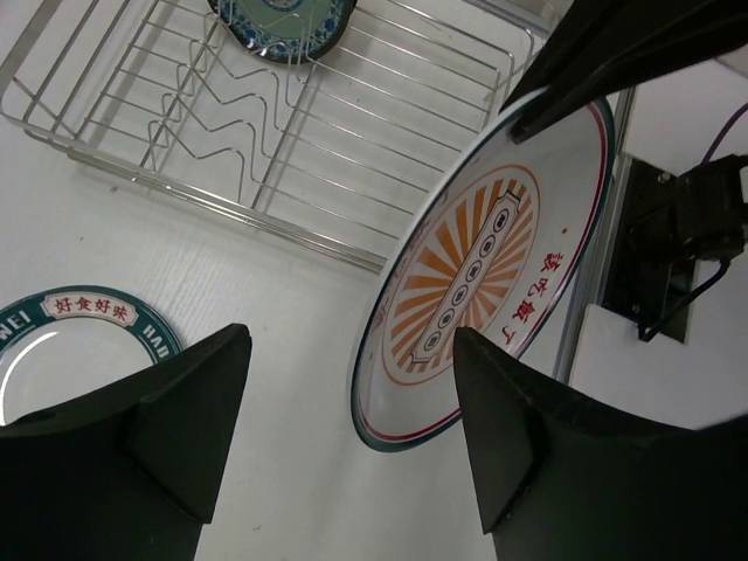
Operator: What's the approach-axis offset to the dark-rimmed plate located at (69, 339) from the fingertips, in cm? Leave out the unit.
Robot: 13.1
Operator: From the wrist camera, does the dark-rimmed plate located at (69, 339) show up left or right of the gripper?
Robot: left
